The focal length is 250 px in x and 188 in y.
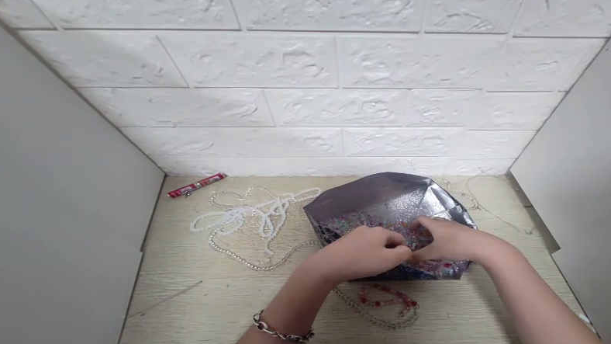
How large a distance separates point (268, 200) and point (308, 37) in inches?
11.93

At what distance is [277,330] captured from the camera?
0.190m

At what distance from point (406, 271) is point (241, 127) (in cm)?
36.6

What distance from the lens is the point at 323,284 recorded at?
20.3 centimetres

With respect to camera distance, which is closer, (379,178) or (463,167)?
(379,178)

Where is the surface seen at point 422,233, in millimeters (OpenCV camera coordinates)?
(167, 117, 322)

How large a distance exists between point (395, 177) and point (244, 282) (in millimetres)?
276

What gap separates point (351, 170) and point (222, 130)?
0.744 feet

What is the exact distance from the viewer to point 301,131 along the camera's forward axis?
42.2 cm

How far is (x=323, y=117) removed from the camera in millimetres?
393

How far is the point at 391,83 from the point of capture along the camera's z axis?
33.1cm

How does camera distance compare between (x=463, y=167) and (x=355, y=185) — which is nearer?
(x=355, y=185)

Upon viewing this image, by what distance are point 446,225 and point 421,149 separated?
199mm

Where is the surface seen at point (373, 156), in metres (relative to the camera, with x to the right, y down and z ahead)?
(0.122, -0.038, 0.439)

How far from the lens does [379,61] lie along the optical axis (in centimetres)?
31.6

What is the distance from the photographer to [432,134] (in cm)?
38.4

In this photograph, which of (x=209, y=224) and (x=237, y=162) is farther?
(x=237, y=162)

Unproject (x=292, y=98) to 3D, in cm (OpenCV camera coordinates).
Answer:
(-1.4, -13.2, 38.0)

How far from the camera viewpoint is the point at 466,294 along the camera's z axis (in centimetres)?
24.3

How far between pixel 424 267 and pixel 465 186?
0.239 m

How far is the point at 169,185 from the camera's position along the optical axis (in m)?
0.527
